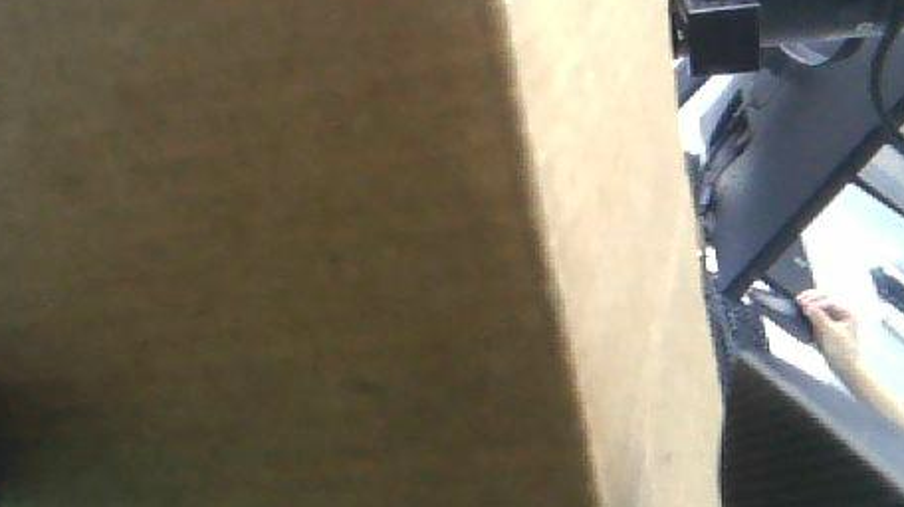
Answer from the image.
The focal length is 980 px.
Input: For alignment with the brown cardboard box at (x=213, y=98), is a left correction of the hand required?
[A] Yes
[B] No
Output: A
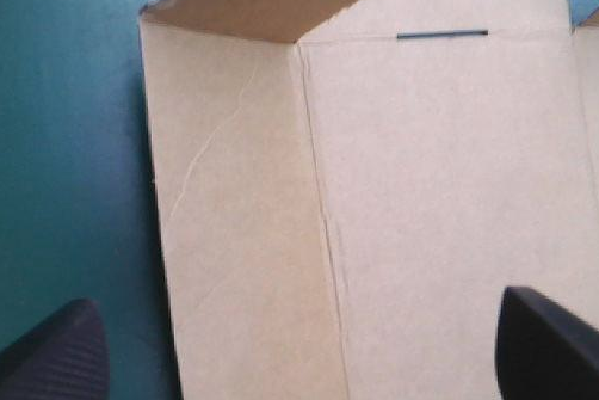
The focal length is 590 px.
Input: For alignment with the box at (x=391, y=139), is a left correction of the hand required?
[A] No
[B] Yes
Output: A
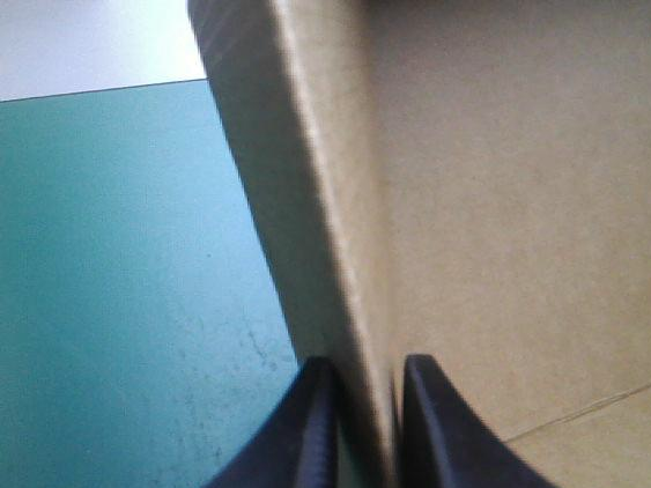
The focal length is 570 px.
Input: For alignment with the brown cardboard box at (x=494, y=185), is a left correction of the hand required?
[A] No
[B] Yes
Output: A
